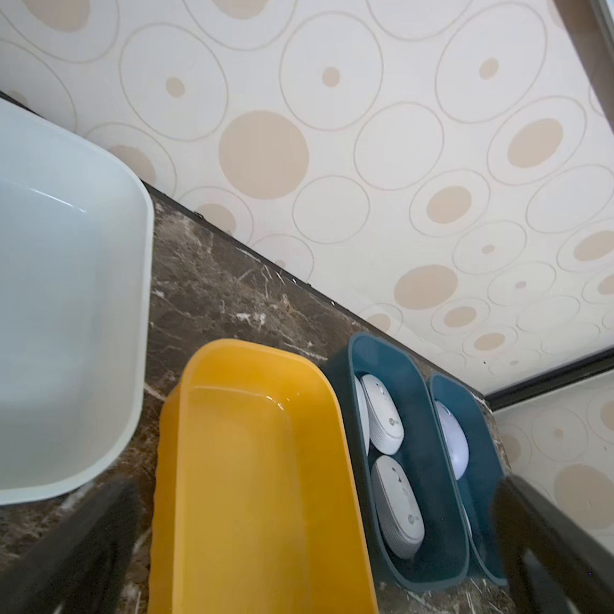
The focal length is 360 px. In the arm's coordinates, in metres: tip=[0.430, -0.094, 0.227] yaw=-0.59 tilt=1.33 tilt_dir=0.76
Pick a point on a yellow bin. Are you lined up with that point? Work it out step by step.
Yellow bin: at (258, 526)
Spot straight below the gripper: (63, 588)
Gap right in the image ≈ 0.130 m
Gap up in the image ≈ 0.050 m
Image right, in the arm's axes = (cos(yaw), sin(yaw)) = (cos(-0.59), sin(-0.59)) = (0.831, -0.556)
Image up, in the arm's axes = (-sin(yaw), cos(yaw)) = (0.556, 0.831)
Move = gap right · image right + gap up · image up = 0.130 · (0.831, -0.556) + 0.050 · (0.556, 0.831) = (0.136, -0.031) m
Goal = tip + move = (0.430, -0.094) + (0.136, -0.031) = (0.566, -0.125) m
Length of the move = √(0.136² + (-0.031)²) = 0.139 m
Lined up (within 0.02 m)? 0.139 ≥ 0.02, so no
